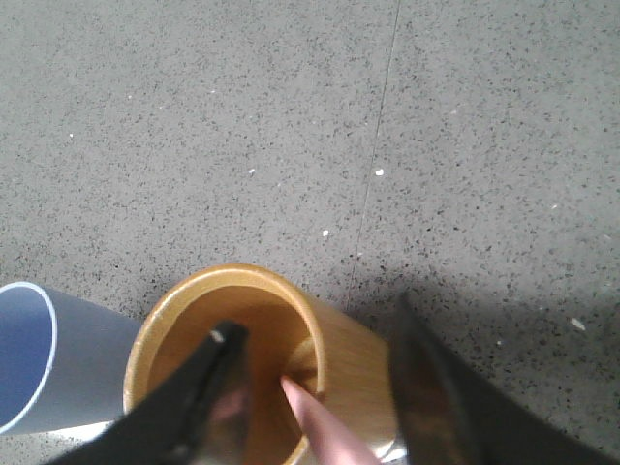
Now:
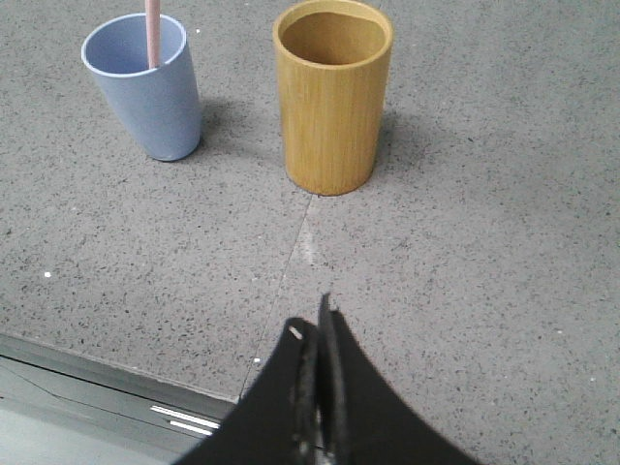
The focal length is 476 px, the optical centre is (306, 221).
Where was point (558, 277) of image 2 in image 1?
out of view
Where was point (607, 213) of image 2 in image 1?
out of view
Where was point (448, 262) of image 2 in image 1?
out of view
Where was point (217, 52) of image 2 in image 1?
[182, 196]
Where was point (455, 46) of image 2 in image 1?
[527, 99]
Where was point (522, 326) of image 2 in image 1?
out of view
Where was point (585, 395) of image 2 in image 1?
out of view
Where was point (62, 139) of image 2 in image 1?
hidden
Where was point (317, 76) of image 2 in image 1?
out of view
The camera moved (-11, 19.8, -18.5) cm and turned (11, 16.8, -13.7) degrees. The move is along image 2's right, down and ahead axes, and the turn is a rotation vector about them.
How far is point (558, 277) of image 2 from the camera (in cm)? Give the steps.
Same point in image 1: out of view, so can't triangulate
Estimated depth ≈ 36.0 cm
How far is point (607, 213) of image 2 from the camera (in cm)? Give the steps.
Same point in image 1: out of view, so can't triangulate
Estimated depth ≈ 39.1 cm
